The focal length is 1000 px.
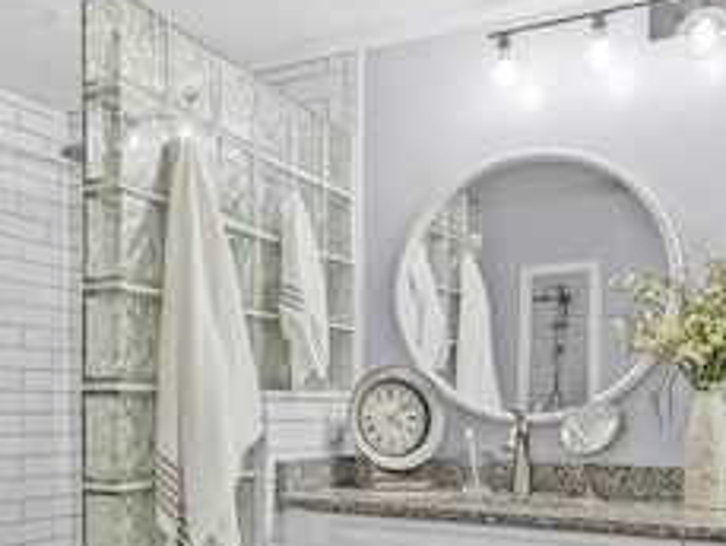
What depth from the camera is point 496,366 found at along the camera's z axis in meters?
3.13

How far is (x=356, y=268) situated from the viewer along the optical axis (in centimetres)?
335

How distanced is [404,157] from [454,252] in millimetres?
357

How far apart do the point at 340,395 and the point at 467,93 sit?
0.99 m

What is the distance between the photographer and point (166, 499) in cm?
215

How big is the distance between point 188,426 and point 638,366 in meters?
1.40

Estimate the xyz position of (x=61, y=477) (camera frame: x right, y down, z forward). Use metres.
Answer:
(-1.17, 0.79, 3.70)

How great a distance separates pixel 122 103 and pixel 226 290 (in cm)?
47

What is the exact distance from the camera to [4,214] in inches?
138

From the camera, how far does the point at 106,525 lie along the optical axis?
207cm

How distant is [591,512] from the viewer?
250 centimetres

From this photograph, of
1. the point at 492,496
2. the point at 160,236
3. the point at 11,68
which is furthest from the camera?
the point at 11,68

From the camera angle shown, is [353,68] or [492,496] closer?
[492,496]

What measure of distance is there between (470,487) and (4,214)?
1877 millimetres

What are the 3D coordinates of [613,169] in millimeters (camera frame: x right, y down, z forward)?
(669, -266, 3092)

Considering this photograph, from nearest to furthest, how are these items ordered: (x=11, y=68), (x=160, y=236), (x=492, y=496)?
1. (x=160, y=236)
2. (x=492, y=496)
3. (x=11, y=68)

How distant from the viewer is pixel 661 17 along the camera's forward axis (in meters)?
3.09

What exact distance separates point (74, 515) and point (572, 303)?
2.02 metres

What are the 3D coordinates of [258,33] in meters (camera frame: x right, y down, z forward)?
(-0.35, -0.74, 3.28)

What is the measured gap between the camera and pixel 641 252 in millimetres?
3053

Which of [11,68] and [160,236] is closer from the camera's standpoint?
[160,236]

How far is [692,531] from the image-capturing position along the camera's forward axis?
2285 mm
